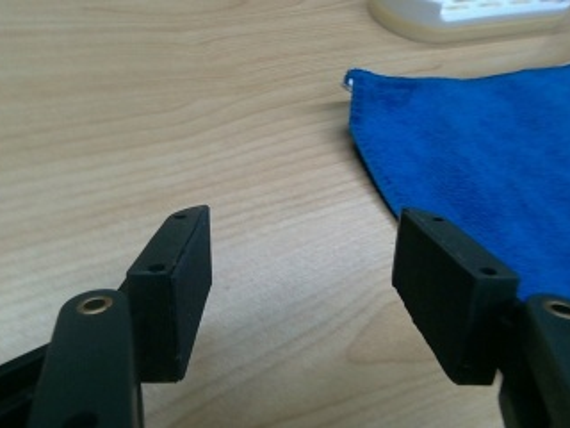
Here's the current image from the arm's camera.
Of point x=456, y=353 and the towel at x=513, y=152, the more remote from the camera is the towel at x=513, y=152.
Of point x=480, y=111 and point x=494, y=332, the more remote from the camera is point x=480, y=111.
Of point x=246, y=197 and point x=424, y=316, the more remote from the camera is point x=246, y=197.
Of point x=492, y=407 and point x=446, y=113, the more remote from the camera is point x=446, y=113.
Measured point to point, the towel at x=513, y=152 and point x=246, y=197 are 13.7 centimeters apart.
